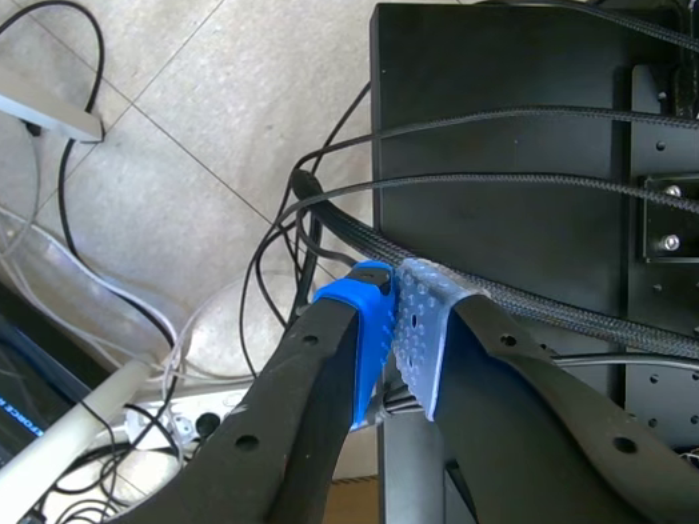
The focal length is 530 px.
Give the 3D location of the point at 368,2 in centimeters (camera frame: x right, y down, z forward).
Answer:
(3.0, -39.8, 79.8)

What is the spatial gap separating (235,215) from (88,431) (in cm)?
37.8

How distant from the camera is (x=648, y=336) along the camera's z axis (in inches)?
11.98

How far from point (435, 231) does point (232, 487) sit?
0.29 meters

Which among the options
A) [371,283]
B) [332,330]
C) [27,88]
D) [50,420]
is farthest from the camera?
[50,420]

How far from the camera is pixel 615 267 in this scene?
34.6 cm

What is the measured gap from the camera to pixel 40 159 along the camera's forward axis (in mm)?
778

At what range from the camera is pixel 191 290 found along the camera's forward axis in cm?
81.8

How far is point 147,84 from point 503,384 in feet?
2.70

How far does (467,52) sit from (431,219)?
0.11 meters

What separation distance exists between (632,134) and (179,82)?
0.66m

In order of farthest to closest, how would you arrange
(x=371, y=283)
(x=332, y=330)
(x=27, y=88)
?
(x=27, y=88)
(x=371, y=283)
(x=332, y=330)

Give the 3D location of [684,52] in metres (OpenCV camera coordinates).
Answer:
(0.207, -0.129, 0.319)

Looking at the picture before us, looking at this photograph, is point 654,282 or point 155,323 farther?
point 155,323

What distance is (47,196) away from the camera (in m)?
0.78

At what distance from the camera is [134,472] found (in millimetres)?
810

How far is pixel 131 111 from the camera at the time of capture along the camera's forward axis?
78.4 centimetres

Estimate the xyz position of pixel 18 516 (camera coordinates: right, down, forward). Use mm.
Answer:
(-259, 199, 406)

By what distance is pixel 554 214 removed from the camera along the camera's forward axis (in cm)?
34.0

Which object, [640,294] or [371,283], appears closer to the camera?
[371,283]

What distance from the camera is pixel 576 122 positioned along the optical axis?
1.099 ft

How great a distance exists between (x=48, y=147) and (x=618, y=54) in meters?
0.76

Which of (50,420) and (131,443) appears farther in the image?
(131,443)
